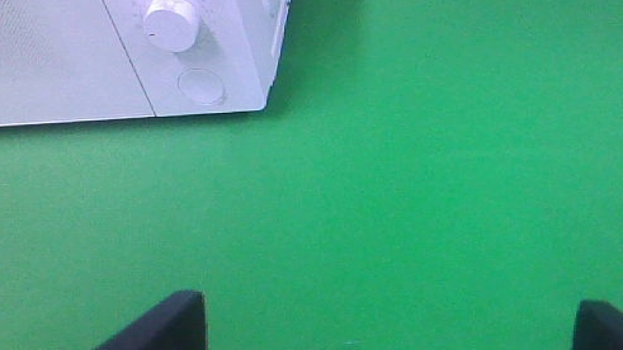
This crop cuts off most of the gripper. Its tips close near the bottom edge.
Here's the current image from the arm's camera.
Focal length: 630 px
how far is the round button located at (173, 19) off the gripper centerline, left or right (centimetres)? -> My estimate is 14.5 centimetres to the left.
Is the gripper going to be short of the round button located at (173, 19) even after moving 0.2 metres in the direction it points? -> yep
